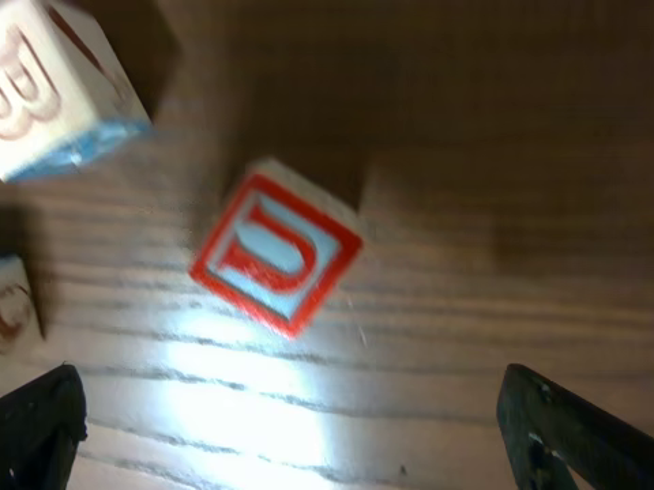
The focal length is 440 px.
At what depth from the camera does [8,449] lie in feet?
0.219

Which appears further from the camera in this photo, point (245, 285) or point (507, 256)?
point (507, 256)

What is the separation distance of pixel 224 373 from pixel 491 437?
0.087m

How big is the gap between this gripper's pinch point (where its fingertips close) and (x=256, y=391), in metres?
0.051

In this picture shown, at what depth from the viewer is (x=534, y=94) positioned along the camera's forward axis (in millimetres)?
119

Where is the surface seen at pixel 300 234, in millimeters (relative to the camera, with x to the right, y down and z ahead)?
(-6, -2, 98)

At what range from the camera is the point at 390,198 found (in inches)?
4.97

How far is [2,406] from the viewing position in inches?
2.67

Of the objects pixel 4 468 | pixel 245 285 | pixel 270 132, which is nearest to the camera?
pixel 4 468

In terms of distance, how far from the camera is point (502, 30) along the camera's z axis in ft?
0.379

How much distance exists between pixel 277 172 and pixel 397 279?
4.7 centimetres

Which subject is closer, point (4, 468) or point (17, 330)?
point (4, 468)

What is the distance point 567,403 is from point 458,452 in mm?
78

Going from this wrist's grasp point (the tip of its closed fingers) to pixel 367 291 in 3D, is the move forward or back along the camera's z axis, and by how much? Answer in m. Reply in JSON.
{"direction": "forward", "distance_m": 0.038}

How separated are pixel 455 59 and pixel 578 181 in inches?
1.84

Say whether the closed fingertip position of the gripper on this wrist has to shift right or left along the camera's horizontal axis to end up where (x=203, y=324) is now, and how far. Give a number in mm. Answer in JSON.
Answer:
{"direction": "left", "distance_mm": 30}

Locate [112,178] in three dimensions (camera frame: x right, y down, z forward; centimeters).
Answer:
(-6.3, -2.0, 12.5)

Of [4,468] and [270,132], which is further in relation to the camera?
[270,132]

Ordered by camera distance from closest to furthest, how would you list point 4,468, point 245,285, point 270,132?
point 4,468
point 245,285
point 270,132

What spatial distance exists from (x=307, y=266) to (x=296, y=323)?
0.047 feet

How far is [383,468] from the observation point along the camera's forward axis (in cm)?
14.8

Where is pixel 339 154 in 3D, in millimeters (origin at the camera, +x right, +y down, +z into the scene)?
(3, -25, 123)

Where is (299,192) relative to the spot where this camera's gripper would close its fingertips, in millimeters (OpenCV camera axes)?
(3, -46, 2)

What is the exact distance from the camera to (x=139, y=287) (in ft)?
0.437

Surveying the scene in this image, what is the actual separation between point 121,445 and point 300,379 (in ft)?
0.227

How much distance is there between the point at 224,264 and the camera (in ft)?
0.327

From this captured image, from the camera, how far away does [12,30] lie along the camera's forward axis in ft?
0.287
